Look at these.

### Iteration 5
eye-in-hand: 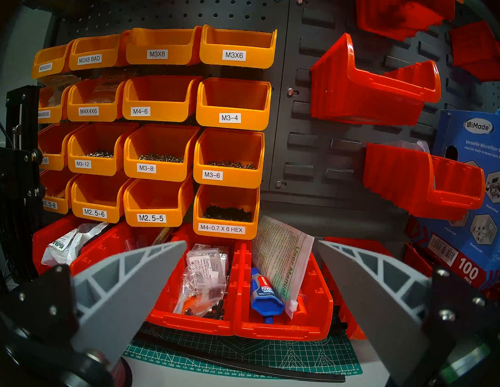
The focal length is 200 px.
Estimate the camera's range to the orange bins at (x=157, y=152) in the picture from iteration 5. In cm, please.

33.0


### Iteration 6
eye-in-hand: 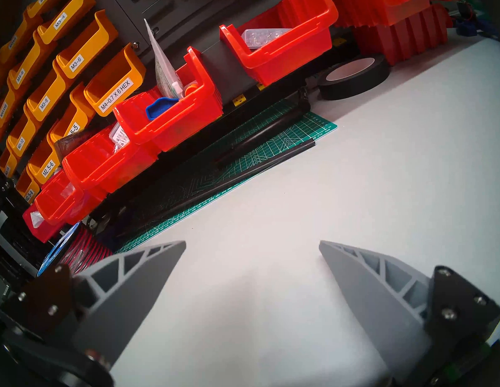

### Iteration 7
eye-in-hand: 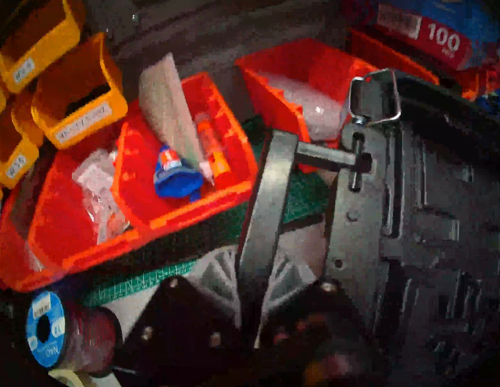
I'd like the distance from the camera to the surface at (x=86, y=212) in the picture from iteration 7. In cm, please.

20.6

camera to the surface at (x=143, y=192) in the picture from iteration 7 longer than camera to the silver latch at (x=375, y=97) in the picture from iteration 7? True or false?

true

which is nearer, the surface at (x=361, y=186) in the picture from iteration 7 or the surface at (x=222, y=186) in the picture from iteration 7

surface at (x=361, y=186) in the picture from iteration 7

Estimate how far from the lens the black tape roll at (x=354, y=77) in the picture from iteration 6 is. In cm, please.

25.3

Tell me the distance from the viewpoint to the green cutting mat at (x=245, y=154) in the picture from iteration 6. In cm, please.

31.4

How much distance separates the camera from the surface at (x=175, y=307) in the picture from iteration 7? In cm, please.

6.9

